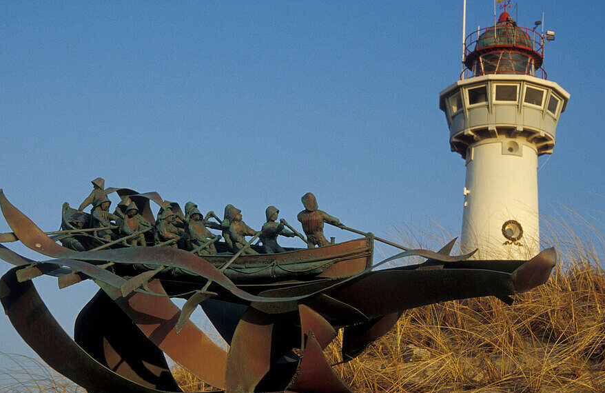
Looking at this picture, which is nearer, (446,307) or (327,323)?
(327,323)

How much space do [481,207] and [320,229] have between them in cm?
1487

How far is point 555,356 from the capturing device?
9014 millimetres

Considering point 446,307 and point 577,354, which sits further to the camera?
point 446,307

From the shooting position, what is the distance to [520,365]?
9.01 meters

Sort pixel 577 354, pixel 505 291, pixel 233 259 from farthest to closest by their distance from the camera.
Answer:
pixel 577 354 → pixel 233 259 → pixel 505 291

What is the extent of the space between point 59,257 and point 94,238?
0.91 meters

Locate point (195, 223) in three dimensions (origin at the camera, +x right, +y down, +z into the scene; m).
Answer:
(-1.27, 0.32, 8.52)

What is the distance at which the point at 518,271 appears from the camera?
6.27 meters

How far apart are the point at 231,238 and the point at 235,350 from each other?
1.47m

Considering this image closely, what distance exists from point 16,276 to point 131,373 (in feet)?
5.90

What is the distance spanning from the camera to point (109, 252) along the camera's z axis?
7620 millimetres

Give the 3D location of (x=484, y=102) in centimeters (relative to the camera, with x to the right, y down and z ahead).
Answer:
(545, -282, 2175)

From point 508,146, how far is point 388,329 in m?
14.9

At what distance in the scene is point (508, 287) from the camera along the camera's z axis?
6359mm

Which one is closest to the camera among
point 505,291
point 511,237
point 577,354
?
point 505,291

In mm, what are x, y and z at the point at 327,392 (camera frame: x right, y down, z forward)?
(246, 1920, 7068)

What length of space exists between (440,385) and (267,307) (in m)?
3.23

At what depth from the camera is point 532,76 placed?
855 inches

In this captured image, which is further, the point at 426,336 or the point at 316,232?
the point at 426,336

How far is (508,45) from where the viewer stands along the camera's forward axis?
74.6ft

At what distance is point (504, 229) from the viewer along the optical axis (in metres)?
21.0

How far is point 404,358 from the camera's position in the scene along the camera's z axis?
10527 mm
